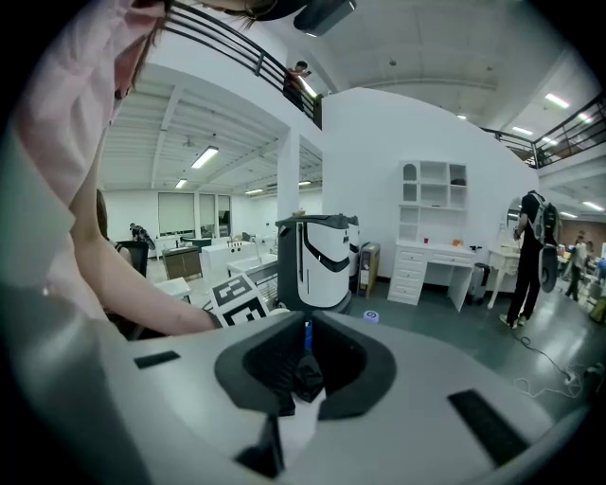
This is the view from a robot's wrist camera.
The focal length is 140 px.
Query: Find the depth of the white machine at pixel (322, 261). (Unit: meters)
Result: 1.211 meters
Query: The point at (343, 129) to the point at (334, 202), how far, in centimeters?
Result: 140.9 centimeters
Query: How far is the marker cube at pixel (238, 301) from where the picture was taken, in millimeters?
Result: 175 millimeters
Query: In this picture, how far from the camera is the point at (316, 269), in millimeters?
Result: 1230 millimeters
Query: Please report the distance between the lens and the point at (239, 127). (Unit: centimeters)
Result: 190.7 centimeters
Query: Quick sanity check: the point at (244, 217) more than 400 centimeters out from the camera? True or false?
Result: true
